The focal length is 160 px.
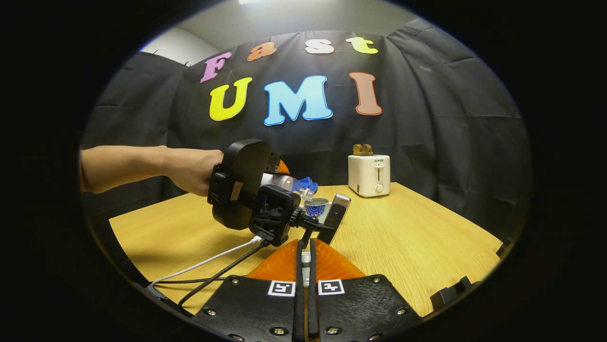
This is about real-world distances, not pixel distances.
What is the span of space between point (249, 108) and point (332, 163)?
57.7 cm

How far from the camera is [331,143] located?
73.3 cm

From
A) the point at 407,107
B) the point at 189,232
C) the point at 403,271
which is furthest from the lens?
the point at 407,107

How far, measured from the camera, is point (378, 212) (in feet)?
1.28

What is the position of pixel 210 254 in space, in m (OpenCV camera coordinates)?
(-0.188, 0.180, 0.221)

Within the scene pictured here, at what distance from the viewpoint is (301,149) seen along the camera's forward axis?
752mm

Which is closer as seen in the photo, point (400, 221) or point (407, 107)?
point (400, 221)

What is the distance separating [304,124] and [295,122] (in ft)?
0.16

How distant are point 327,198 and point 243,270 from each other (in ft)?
1.42

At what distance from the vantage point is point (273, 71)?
70.0 centimetres

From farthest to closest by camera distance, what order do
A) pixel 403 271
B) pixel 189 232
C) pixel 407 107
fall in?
pixel 407 107 → pixel 189 232 → pixel 403 271

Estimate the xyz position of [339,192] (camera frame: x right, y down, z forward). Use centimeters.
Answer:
(15.4, 8.6, 64.4)

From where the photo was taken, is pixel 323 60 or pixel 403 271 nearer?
pixel 403 271

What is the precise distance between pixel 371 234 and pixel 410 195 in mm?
347

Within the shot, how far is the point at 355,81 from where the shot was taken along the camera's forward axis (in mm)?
664

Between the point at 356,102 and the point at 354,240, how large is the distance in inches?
28.86

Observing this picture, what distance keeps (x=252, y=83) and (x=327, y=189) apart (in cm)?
81.5

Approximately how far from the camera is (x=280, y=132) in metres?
0.75

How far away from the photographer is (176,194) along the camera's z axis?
2.636ft

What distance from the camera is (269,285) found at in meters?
0.06

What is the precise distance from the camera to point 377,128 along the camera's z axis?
27.56 inches

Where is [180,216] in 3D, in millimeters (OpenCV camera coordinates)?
(-449, 172, 397)

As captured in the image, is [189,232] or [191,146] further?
[191,146]
